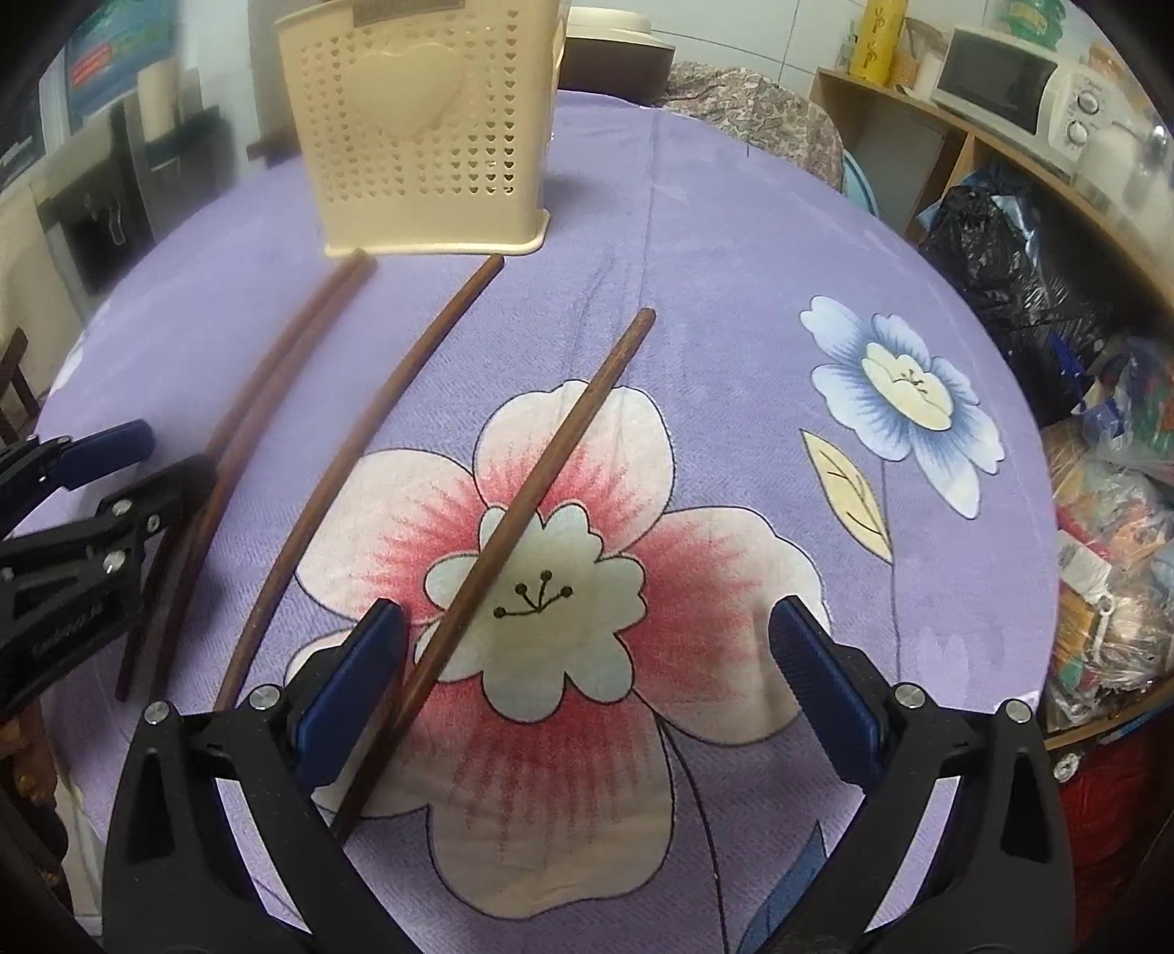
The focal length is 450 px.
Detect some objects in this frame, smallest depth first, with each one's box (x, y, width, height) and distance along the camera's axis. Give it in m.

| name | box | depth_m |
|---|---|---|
| patterned cloth | [41, 92, 1017, 862] | 0.097 |
| brown wooden chopstick | [331, 308, 324, 535] | 0.099 |
| brown wooden chopstick | [150, 256, 226, 443] | 0.130 |
| brown wooden chopstick | [114, 250, 259, 452] | 0.177 |
| patterned cloth | [658, 61, 185, 129] | 0.529 |

